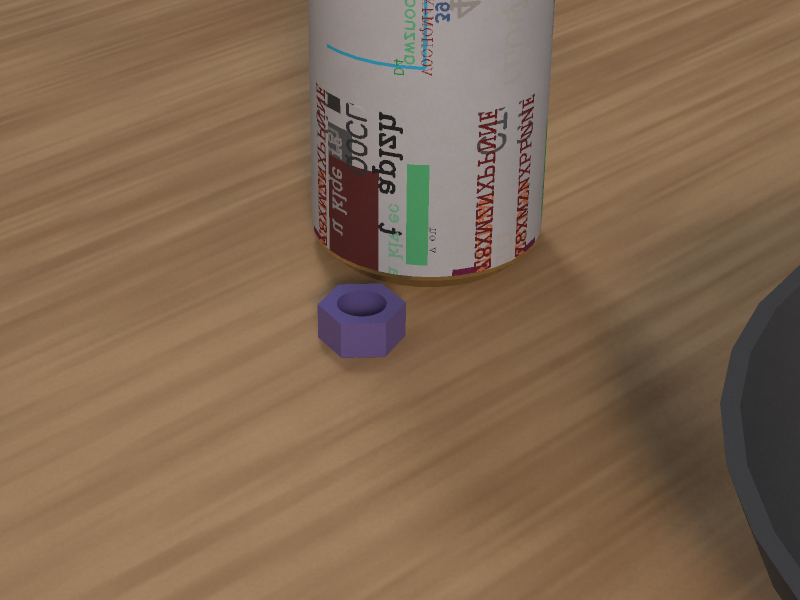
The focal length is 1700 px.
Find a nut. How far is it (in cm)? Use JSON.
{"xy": [361, 320], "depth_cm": 35.0}
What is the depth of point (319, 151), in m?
0.37
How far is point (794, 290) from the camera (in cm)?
28.7
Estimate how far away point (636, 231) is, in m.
0.40
